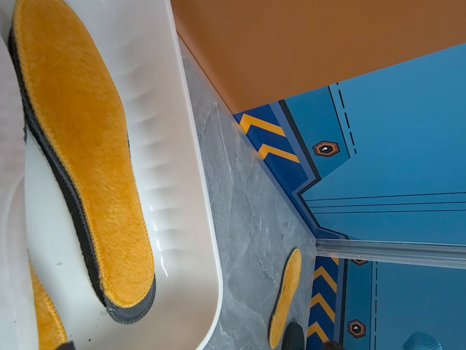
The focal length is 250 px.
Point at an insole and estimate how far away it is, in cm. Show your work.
Position in the image: (74, 107)
Endpoints: (51, 167), (127, 137)
Apparent size = √((127 − 51)² + (167 − 137)²) = 82 px
Actual size ≈ 6.6 cm
Distance from the camera = focal length × actual size / apparent size = 250 × 6.6 / 82 = 20.1 cm
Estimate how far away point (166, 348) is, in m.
0.237
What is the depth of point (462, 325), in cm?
60.1
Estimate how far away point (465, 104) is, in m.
0.329
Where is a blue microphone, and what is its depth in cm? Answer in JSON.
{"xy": [421, 347], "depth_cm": 40.9}
